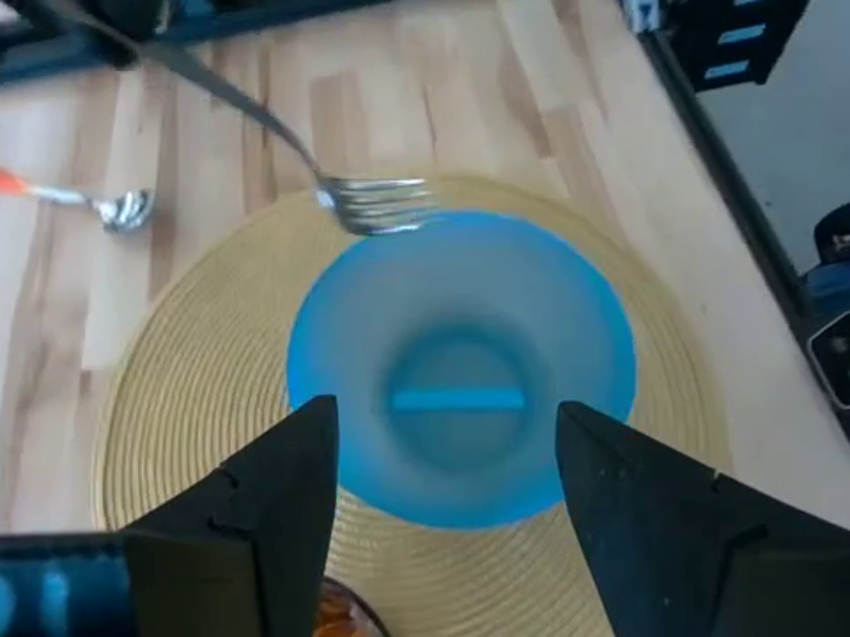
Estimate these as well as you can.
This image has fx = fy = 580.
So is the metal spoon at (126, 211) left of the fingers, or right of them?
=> Left.
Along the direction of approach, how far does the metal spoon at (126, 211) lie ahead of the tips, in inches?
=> 13.1 inches.
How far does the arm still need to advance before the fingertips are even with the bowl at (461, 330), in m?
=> 0.242 metres.
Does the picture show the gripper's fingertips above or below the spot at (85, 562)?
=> Above.
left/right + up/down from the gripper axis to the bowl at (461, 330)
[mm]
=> 26 millimetres to the right / 72 millimetres down.
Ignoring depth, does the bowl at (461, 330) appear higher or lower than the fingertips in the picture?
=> Higher.
